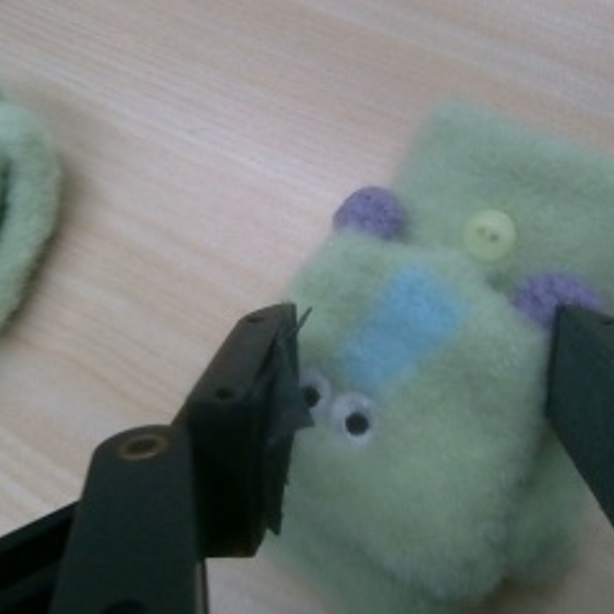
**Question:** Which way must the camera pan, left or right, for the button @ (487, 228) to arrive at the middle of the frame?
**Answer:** Right

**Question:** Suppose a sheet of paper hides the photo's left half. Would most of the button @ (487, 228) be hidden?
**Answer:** No

